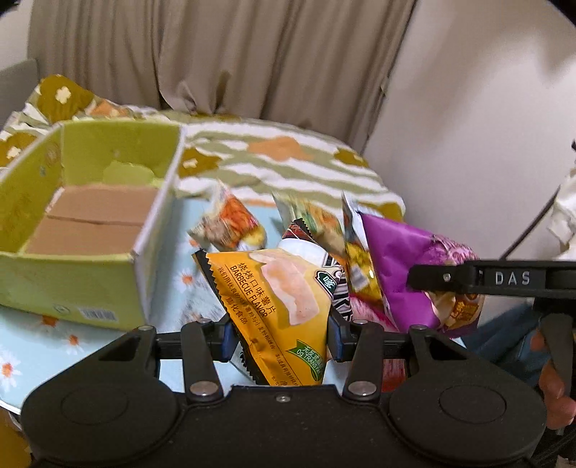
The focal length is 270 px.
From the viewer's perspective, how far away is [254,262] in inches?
5.13

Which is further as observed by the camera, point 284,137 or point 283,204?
point 284,137

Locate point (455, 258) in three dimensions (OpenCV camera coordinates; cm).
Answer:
(12.7, 0.6, 17.0)

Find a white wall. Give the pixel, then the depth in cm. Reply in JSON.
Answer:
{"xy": [486, 108], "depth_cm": 68.0}

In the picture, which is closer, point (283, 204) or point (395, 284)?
point (395, 284)

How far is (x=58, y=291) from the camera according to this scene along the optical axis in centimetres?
18.7

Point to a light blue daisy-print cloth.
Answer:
(28, 345)

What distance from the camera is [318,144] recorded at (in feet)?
3.983

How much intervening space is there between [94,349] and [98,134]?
353 mm

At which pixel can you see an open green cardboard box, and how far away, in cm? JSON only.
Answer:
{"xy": [72, 284], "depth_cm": 18.5}

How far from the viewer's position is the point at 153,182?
0.432 metres

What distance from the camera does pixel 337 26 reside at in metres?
1.029

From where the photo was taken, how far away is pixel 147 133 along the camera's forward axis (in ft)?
1.257

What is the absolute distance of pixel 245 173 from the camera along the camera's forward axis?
877mm

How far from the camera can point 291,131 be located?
1.196m

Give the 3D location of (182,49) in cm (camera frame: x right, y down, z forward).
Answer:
(-49.9, -99.0, 98.3)

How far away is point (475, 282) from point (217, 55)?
1.431 meters

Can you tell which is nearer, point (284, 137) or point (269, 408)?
point (269, 408)

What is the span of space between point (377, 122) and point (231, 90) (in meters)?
0.856

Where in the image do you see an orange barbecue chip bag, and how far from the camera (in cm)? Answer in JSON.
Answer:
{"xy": [277, 298], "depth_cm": 12.2}

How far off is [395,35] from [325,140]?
799mm
